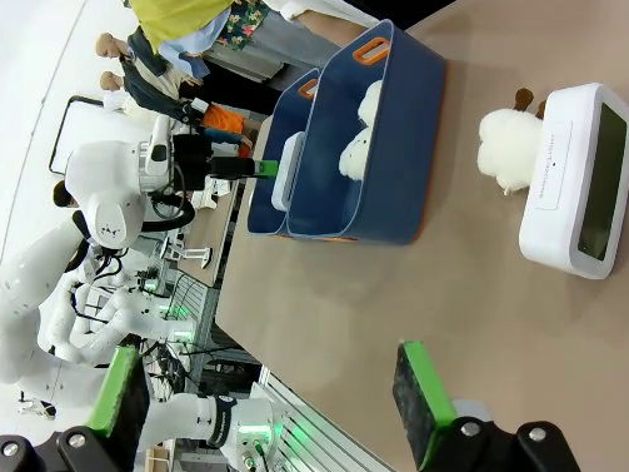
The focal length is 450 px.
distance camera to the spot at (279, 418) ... 1048 mm.
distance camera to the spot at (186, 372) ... 2099 mm.
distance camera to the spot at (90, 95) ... 4207 mm.
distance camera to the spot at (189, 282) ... 2567 mm.
